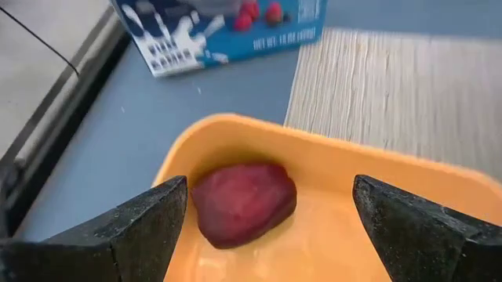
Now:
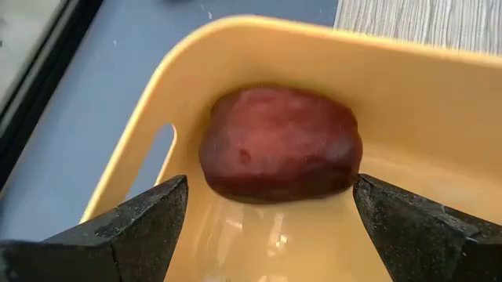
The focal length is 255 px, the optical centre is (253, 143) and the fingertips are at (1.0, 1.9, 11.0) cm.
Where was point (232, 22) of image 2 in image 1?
[220, 118]
